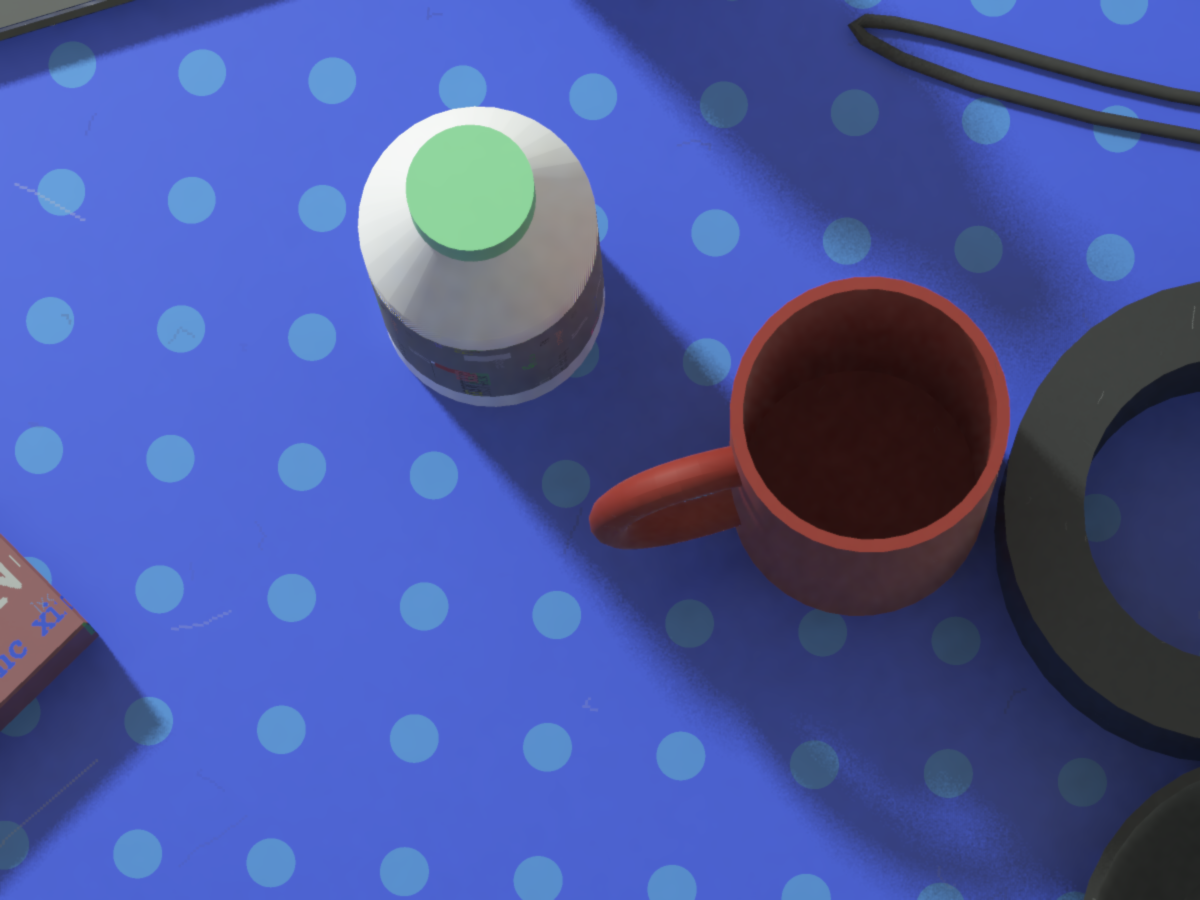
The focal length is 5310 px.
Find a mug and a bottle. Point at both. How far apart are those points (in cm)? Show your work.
Mug: pixel (841, 451), depth ≈ 135.2 cm
Bottle: pixel (484, 255), depth ≈ 124.0 cm
Offset in the image plane ≈ 10.0 cm
Depth offset = 135.2 − 124.0 = 11.2 cm
Distance = √(offset in the image plane² + depth offset²) = √(10.0² + 11.2²) = 15.0 cm
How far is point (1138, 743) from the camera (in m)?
1.337
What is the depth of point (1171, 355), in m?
1.310
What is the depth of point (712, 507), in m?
1.324
